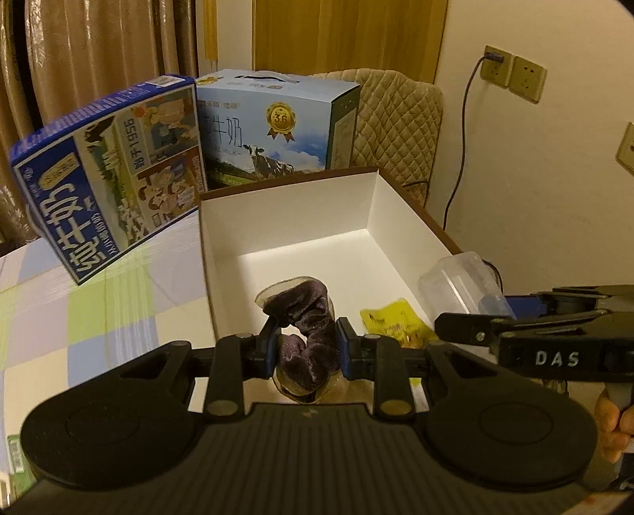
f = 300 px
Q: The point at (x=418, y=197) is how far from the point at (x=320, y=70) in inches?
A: about 18.3 inches
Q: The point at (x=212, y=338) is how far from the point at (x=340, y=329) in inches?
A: about 9.8 inches
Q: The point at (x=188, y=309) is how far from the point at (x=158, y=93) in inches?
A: about 11.4 inches
